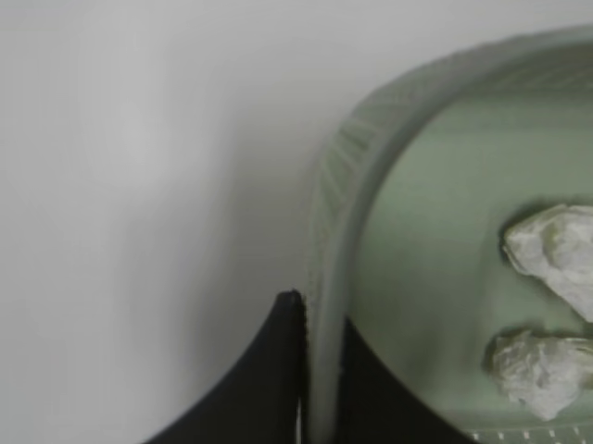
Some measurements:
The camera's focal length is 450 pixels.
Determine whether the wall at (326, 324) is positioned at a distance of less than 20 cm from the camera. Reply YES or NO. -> YES
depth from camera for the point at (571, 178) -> It's roughly 18.5 cm from the lens.
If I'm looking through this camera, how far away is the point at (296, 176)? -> Roughly 21.9 cm.
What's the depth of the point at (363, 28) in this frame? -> 21.2 cm.
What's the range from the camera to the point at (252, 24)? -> Depth: 20.6 cm.
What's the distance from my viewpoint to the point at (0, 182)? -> Close to 20.5 cm.
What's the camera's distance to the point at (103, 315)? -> Around 22.1 cm.
